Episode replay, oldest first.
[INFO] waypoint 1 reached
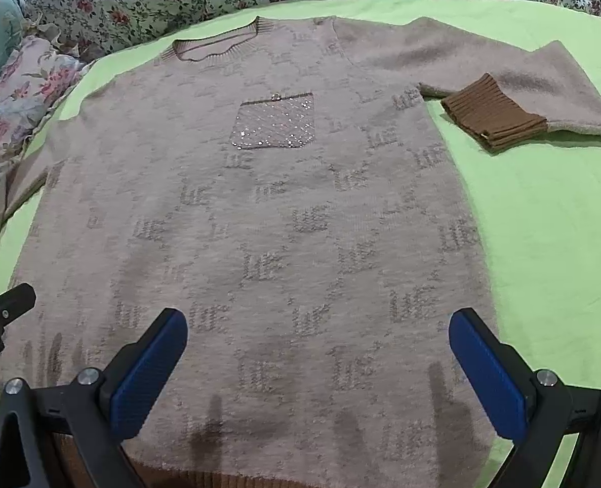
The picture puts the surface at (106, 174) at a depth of 304mm.
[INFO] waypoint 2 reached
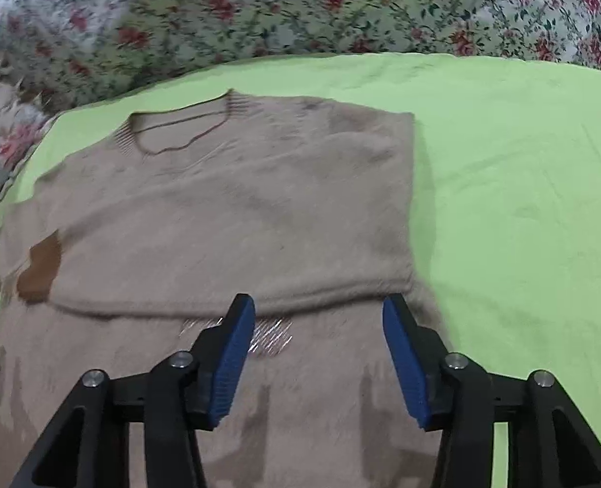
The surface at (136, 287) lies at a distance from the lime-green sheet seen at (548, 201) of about 359mm.
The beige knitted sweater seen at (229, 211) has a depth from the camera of 263mm.
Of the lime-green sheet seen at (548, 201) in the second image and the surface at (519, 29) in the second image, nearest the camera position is the lime-green sheet seen at (548, 201) in the second image.
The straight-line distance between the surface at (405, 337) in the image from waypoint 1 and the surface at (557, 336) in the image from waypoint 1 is 90mm.
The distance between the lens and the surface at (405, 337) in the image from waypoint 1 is 150mm.
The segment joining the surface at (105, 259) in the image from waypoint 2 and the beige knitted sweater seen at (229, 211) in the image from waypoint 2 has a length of 137mm.
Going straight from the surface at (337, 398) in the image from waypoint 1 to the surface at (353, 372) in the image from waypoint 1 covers 16mm.
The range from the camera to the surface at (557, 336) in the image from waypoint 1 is 122mm.
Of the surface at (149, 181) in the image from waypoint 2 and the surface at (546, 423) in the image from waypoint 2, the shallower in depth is the surface at (546, 423) in the image from waypoint 2.
